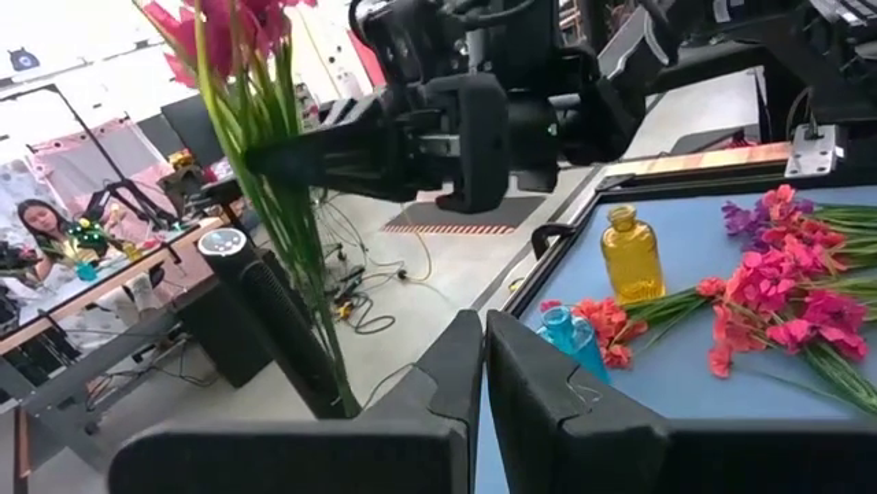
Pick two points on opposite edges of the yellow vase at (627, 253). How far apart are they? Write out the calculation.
Actual size ≈ 6.1 cm
Endpoints: (605, 258), (657, 248)
Size in the image = √((657 − 605)² + (258 − 248)²) = 53 px
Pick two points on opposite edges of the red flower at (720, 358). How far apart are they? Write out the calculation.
Actual size ≈ 3.6 cm
Endpoints: (720, 342), (720, 378)
Size in the image = 378 − 342 = 36 px
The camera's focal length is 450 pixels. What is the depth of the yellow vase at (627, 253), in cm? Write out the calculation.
Depth = focal length × actual size / size in the image = 450 × 6.1 / 53 = 51.8 cm
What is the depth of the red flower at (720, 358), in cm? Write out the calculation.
Depth = focal length × actual size / size in the image = 450 × 3.6 / 36 = 45.0 cm
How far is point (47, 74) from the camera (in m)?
3.318
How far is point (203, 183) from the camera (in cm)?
301.9
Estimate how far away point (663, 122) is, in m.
3.220
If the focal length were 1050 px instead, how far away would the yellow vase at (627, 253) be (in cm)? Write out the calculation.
Depth = focal length × actual size / size in the image = 1050 × 6.1 / 53 = 120.8 cm
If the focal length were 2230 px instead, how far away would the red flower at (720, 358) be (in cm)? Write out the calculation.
Depth = focal length × actual size / size in the image = 2230 × 3.6 / 36 = 223.0 cm
